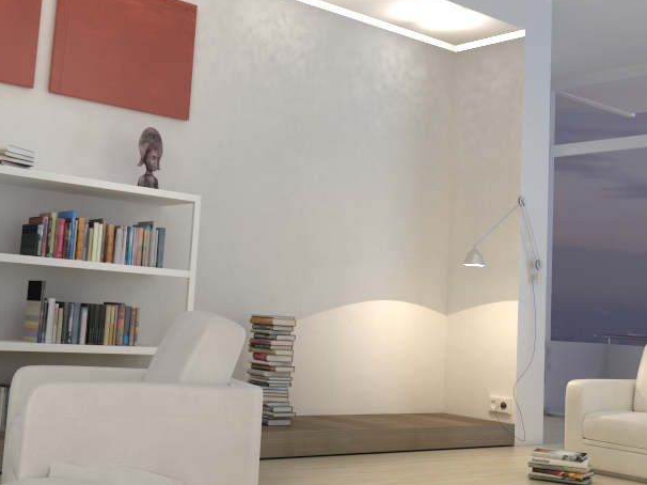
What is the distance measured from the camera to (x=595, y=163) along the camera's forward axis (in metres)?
13.7

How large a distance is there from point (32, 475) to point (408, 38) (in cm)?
533

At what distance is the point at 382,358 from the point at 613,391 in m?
1.73

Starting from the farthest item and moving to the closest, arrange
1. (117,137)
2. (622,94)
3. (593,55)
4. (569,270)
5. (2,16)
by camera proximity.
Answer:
1. (569,270)
2. (622,94)
3. (593,55)
4. (117,137)
5. (2,16)

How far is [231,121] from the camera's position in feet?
21.3

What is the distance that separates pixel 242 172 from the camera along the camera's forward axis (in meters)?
6.56

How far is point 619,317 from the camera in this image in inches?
529

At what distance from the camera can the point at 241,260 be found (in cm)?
654

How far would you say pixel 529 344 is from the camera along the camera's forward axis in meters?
7.48

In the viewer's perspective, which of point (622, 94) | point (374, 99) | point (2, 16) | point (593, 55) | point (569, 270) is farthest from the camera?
point (569, 270)

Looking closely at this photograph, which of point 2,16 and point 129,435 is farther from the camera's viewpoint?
point 2,16

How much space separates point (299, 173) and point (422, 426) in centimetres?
198

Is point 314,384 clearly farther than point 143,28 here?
Yes

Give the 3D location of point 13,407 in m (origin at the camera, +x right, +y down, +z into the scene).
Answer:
(-1.34, 0.71, 4.05)

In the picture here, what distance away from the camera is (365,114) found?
7371 mm

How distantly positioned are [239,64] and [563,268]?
8.23 m

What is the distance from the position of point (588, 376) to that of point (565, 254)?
319 centimetres

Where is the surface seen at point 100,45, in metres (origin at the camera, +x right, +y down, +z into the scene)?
(-1.39, -1.23, 5.79)

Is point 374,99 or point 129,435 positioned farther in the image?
point 374,99

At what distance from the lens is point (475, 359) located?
302 inches

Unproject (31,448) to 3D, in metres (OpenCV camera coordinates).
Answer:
(-1.03, 0.72, 3.33)

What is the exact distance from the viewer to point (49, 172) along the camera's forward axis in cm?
560

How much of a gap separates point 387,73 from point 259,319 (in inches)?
96.6
